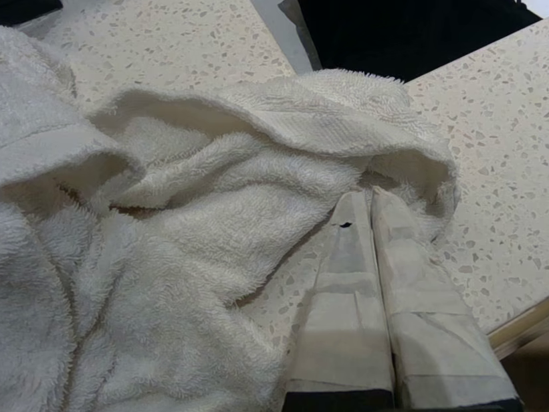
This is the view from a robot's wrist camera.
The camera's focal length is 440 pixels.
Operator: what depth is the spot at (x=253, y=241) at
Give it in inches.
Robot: Estimated at 7 inches.
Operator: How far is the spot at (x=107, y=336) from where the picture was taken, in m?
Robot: Estimated at 0.17 meters.
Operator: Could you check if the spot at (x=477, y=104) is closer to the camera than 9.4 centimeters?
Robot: No.
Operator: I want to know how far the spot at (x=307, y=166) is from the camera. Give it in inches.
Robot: Estimated at 7 inches.
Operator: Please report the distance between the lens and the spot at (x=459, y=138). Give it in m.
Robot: Depth: 0.21 meters.
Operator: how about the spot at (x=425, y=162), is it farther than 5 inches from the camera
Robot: Yes.
